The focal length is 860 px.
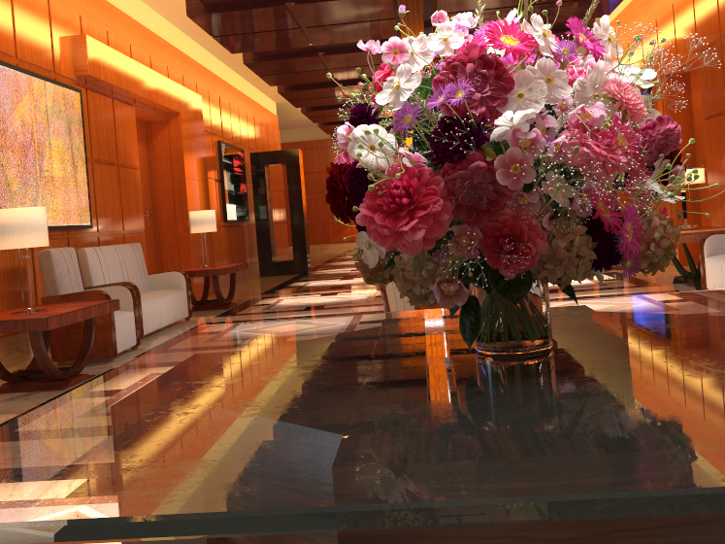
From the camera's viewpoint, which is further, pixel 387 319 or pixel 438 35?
pixel 387 319

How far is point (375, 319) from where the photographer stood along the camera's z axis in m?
2.26

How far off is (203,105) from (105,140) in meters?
4.81

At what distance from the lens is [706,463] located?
856 millimetres

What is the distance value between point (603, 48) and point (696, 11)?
977cm

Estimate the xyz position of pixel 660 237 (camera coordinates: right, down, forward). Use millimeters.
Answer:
(506, -59, 1470)

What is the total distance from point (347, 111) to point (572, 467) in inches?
688

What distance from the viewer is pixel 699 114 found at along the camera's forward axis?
1149 cm

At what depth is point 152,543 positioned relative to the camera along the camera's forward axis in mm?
1391

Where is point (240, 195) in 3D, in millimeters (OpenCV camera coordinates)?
(-2352, -1466, 16440)

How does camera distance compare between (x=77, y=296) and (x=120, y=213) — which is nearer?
(x=77, y=296)

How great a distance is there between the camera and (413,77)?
4.39ft

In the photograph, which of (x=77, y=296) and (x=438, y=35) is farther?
(x=77, y=296)

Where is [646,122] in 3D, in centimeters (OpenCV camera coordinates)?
(49, -26, 149)

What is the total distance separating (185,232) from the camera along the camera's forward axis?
12.4 meters

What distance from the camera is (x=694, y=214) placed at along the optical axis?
39.0 ft

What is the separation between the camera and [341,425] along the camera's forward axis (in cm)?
112

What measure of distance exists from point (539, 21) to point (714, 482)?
844 millimetres

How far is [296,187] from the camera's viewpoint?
56.0 feet

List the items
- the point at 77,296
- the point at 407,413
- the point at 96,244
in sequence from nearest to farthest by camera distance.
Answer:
the point at 407,413, the point at 77,296, the point at 96,244

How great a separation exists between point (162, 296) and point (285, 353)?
737 cm

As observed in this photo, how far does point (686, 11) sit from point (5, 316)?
8629 millimetres

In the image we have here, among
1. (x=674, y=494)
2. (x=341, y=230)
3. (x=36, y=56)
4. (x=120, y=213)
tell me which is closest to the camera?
(x=674, y=494)
